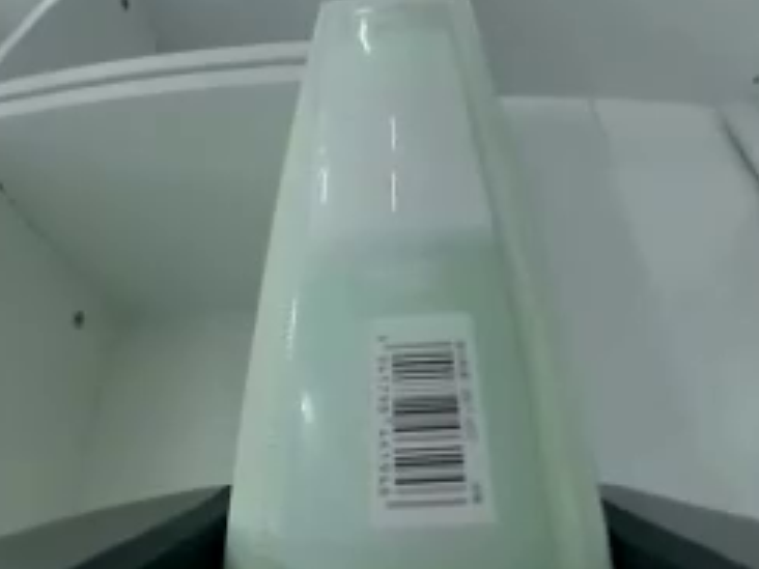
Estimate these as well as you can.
How far away from the viewer does the barcode sticker at <427, 430> sit? (Unit: m) Answer in a sentence.
=> It's roughly 0.091 metres from the lens.
What would you say the width of the barcode sticker at <427, 430> is? (Unit: m) Tell me briefly.
=> Around 0.022 metres, I'd say.
